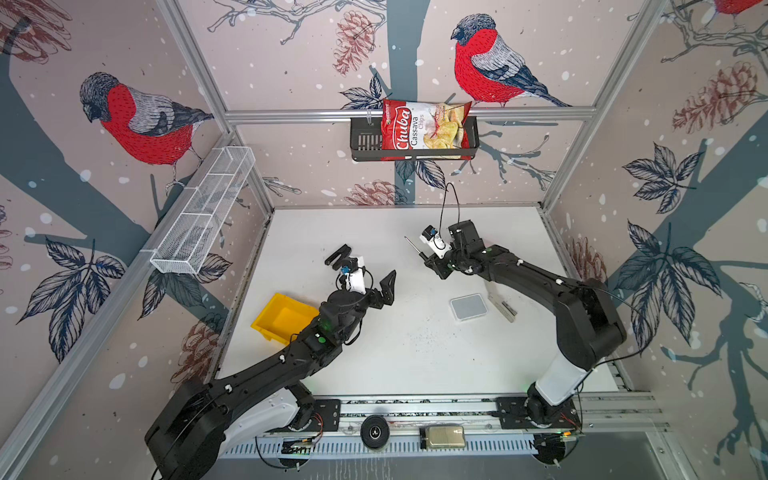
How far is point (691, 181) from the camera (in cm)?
64.7
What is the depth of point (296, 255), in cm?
108.3
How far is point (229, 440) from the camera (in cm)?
47.1
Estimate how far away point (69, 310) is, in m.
0.515
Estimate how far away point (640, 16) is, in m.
0.754
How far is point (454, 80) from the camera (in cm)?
89.7
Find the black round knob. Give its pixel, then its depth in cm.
(375, 429), 63.0 cm
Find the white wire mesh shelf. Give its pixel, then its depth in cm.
(180, 248), 71.0 cm
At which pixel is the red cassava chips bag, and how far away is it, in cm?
(406, 125), 89.0 cm
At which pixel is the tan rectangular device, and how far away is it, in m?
(447, 435), 0.686 m
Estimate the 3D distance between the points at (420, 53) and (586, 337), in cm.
80.9
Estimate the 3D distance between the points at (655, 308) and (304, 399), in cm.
90.1
